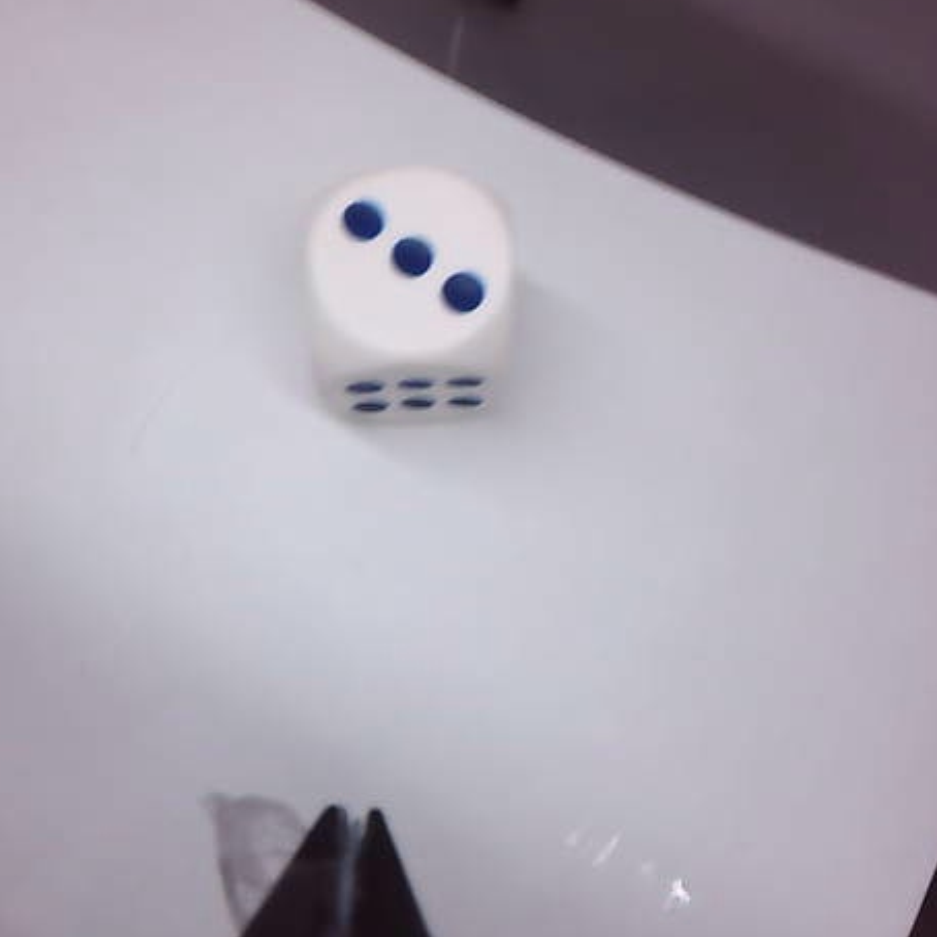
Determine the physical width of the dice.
about 7.9 cm

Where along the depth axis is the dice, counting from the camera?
about 36.0 cm

